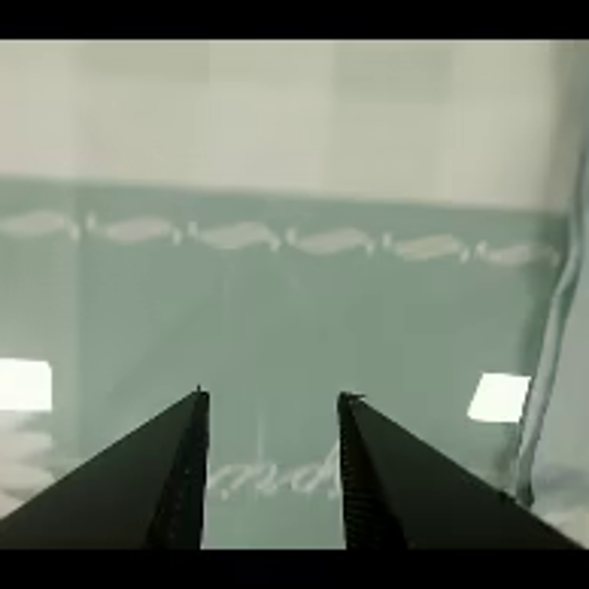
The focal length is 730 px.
(1) In this picture, how far from the camera is point (253, 101)?
Solution: around 253mm
(2) What depth does the camera see point (505, 104) at?
Solution: around 259mm
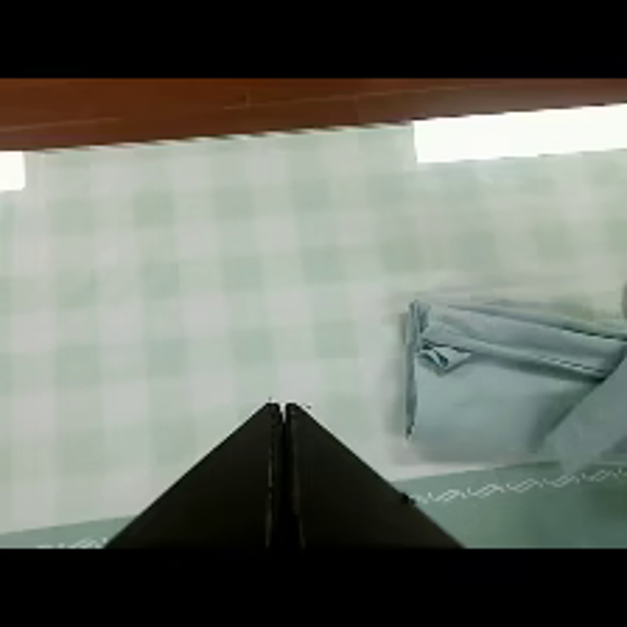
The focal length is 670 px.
(3) In this picture, how far from the camera is point (510, 412)?
Solution: around 611mm
(4) What depth does the camera see point (96, 116) at?
Solution: around 693mm
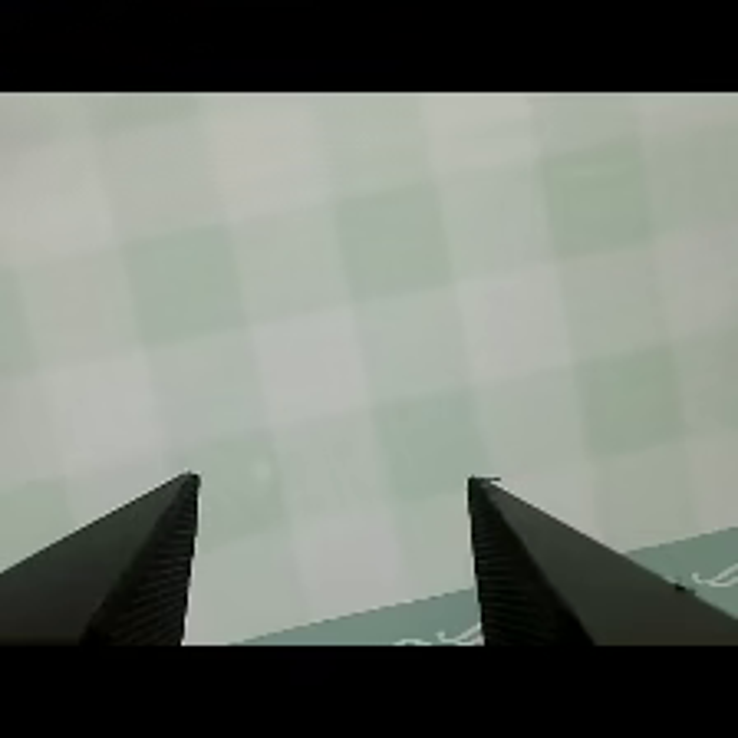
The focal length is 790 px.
(5) In this picture, how far from the camera is point (621, 288)?
Solution: around 304mm
(6) What depth does the camera see point (647, 416) at?
Solution: around 310mm
